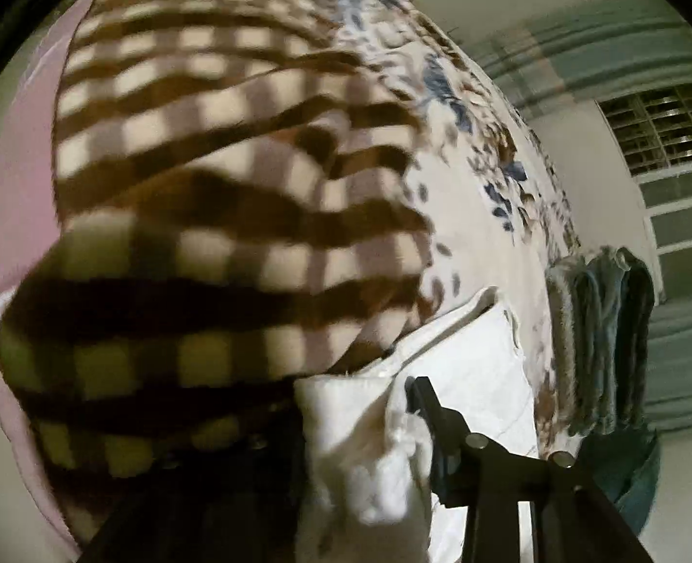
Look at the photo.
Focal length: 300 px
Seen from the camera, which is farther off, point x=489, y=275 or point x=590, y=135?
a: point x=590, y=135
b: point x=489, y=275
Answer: a
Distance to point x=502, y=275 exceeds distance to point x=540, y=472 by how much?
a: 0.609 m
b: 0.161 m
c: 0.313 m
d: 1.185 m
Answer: b
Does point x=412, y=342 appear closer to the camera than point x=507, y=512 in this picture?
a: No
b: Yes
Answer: a
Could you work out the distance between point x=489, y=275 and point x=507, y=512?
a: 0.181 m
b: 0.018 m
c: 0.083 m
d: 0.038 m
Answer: a
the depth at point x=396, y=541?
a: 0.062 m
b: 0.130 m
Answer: a
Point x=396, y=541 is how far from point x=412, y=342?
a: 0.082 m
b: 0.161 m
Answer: a
